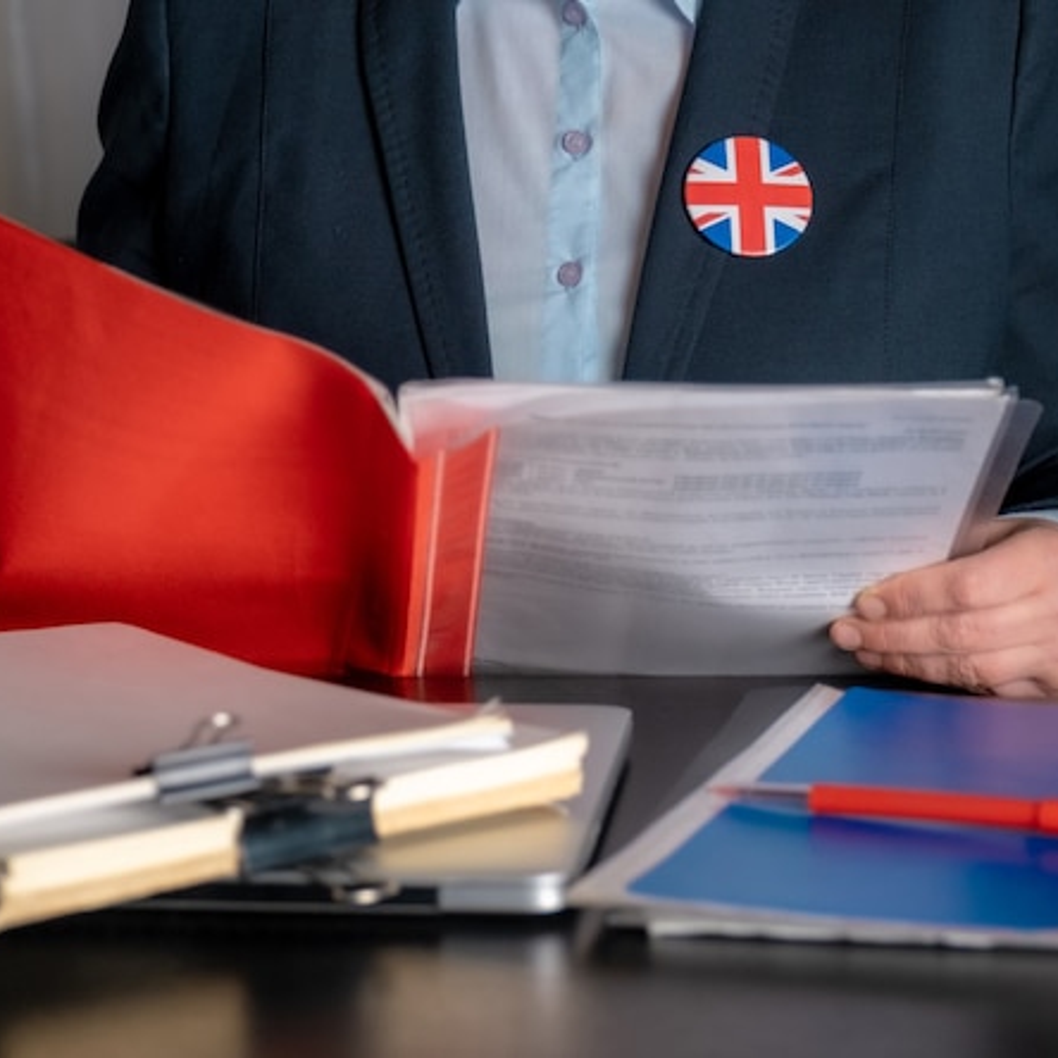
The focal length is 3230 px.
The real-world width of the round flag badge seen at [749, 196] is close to 5.9 centimeters.
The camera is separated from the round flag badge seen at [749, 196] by 144.6 centimeters.
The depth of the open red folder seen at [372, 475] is 115.4 centimeters.
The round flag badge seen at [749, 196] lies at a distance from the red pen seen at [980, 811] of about 52.8 centimeters.
